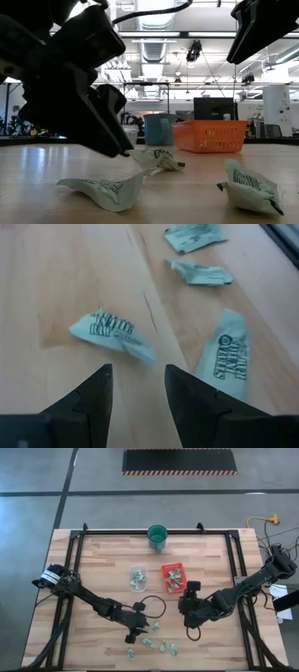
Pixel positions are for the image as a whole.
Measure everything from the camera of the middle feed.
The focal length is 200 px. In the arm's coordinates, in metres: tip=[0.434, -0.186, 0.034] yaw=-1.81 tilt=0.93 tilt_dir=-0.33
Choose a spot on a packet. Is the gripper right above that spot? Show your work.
Packet: at (114, 335)
Going straight down, the gripper lands at: (135, 382)
Offset right in the image ≈ -0.015 m
Offset up in the image ≈ 0.020 m
Image right, in the arm's axes = (cos(yaw), sin(yaw)) = (cos(-1.81), sin(-1.81)) = (-0.237, -0.972)
Image up, in the arm's axes = (-sin(yaw), cos(yaw)) = (0.972, -0.237)
Move = offset right × image right + offset up × image up = -0.015 × (-0.237, -0.972) + 0.020 × (0.972, -0.237) = (0.023, 0.010) m
Goal = tip + move = (0.434, -0.186) + (0.023, 0.010) = (0.457, -0.176) m
Length of the move = √(0.023² + 0.010²) = 0.025 m
Lined up (within 0.02 m)? 0.025 ≥ 0.02, so no
